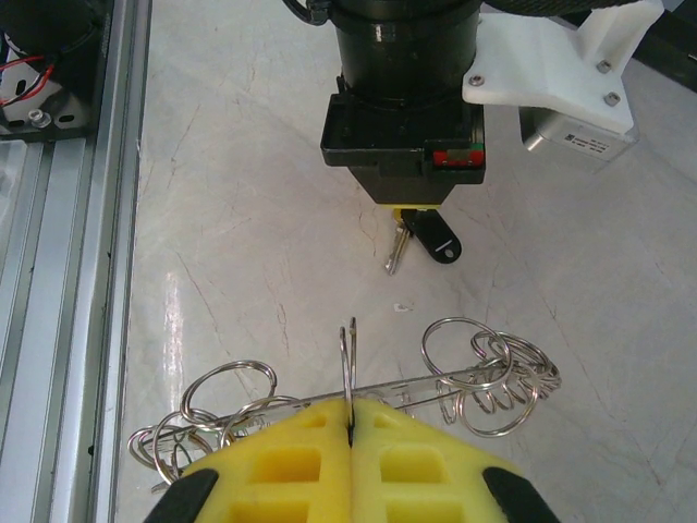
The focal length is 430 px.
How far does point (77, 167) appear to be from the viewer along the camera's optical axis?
30.1 centimetres

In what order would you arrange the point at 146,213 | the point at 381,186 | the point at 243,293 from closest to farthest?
the point at 381,186, the point at 243,293, the point at 146,213

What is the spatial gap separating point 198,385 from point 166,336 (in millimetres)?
39

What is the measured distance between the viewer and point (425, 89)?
6.66 inches

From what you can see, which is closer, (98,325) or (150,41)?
(98,325)

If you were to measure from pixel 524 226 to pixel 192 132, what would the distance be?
243 millimetres

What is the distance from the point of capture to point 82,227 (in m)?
0.28

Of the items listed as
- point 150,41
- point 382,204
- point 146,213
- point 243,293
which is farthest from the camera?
point 150,41

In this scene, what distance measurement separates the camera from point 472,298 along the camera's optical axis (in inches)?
10.30

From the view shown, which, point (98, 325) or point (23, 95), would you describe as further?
point (23, 95)

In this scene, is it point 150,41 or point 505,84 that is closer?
point 505,84

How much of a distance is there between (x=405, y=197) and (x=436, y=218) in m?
0.05

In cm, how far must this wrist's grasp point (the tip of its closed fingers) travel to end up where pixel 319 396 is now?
14.9

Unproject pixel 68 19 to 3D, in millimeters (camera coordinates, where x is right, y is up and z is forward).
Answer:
(-203, 180, 313)

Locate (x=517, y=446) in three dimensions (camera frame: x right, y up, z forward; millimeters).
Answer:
(94, -98, 228)

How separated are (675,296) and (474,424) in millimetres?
153

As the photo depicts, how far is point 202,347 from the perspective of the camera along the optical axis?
0.25 metres

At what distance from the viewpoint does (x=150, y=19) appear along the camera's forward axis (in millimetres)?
363

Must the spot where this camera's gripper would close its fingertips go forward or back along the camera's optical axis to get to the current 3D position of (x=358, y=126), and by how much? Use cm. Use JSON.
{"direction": "forward", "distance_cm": 8.6}

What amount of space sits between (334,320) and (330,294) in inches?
0.66

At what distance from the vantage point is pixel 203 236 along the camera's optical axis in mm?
278

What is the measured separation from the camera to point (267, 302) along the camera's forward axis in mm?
260

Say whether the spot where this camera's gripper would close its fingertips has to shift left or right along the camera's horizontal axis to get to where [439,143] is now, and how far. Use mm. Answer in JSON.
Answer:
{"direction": "right", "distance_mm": 36}

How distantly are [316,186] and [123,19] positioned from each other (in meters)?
0.24

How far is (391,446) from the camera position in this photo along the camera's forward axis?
0.07 metres

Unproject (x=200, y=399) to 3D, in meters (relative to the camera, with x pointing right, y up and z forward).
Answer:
(-0.079, -0.076, 0.237)

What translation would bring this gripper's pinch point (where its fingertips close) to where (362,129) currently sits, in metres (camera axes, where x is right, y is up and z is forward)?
(0.006, 0.091, 0.085)
